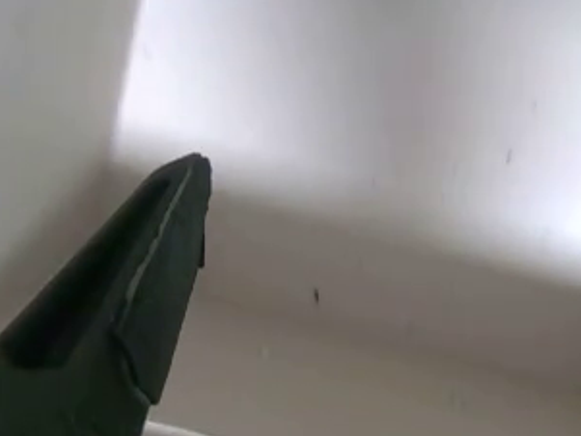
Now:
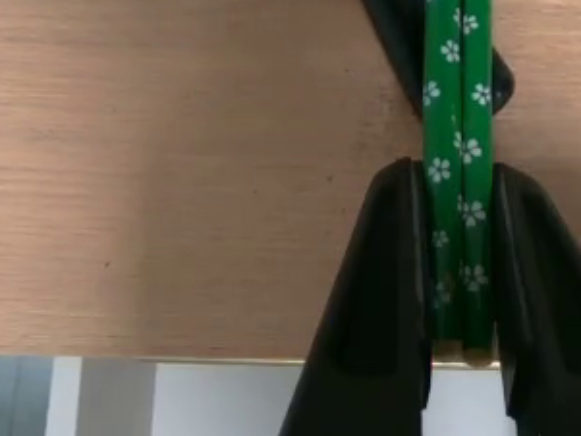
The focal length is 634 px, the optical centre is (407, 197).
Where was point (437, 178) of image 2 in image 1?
moved
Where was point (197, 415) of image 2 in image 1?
out of view
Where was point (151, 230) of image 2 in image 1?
out of view
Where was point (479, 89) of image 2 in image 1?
out of view
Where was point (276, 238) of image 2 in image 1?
out of view
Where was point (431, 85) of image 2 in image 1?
out of view
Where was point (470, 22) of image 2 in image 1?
out of view
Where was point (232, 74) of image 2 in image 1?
out of view
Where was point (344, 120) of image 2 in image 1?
out of view
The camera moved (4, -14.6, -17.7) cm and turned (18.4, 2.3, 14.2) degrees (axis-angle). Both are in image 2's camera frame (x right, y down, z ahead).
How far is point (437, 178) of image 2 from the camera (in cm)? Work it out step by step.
Same point in image 1: it moved, so can't triangulate
Estimated depth: about 12.6 cm
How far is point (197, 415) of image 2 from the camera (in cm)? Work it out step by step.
Same point in image 1: out of view, so can't triangulate
Estimated depth: about 52.0 cm
